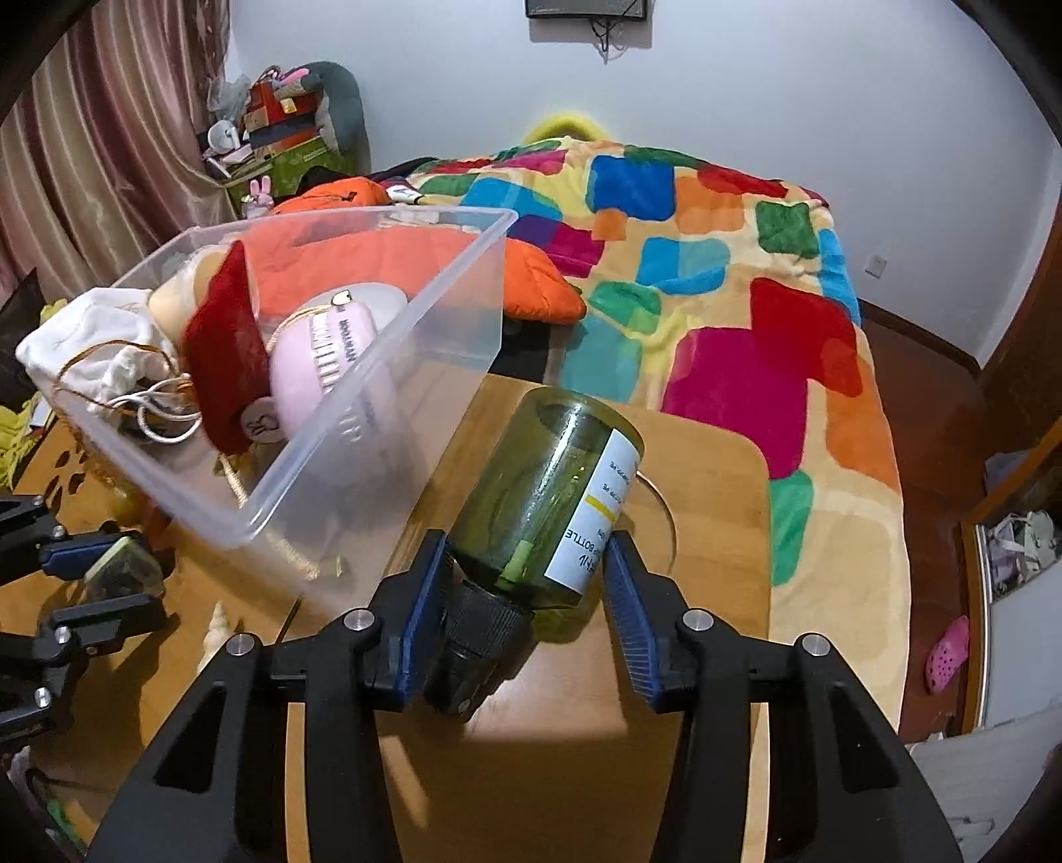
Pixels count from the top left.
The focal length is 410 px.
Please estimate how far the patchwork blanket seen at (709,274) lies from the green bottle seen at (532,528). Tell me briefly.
Around 47.0 cm, point to point.
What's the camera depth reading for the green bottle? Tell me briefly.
It's roughly 9.6 cm from the lens.
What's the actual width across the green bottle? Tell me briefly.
I'd say 3.8 cm.
